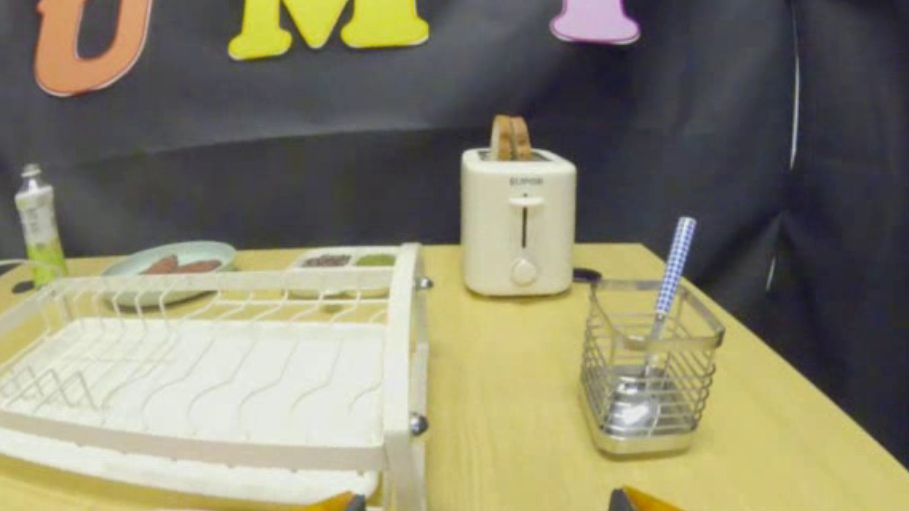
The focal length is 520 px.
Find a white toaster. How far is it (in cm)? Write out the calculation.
Pixel: (516, 190)
Edges: (460, 221), (574, 221)
Span in the image = 574 - 460 = 114 px
Physical span ≈ 12.0 cm
Distance = focal length * physical span / span in the image = 520 * 12.0 / 114 = 54.7 cm
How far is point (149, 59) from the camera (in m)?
0.647
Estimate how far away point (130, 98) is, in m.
0.666
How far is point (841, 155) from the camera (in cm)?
69.8
